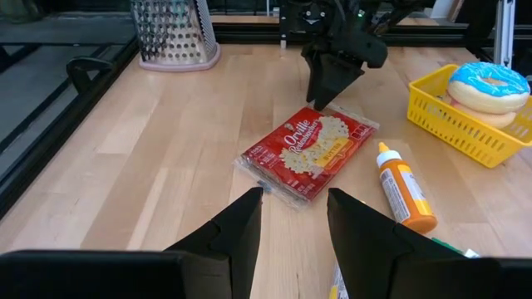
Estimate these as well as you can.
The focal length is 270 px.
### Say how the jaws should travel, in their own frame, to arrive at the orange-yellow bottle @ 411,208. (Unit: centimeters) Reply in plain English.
12.8 cm to the right, 8.5 cm down and 13.0 cm forward in the gripper frame.

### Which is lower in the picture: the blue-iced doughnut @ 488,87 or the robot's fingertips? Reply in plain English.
The robot's fingertips are lower in the picture.

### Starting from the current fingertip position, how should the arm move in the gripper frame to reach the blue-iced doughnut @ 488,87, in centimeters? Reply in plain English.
Looks like 24.4 cm to the right, 2.0 cm up and 22.1 cm forward.

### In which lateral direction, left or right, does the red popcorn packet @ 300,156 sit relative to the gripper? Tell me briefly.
The red popcorn packet @ 300,156? right.

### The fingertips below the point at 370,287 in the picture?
No.

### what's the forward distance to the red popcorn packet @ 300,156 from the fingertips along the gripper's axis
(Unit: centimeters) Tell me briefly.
Close to 22.0 cm.

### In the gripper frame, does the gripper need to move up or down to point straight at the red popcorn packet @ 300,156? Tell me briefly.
It's down in the gripper's frame.

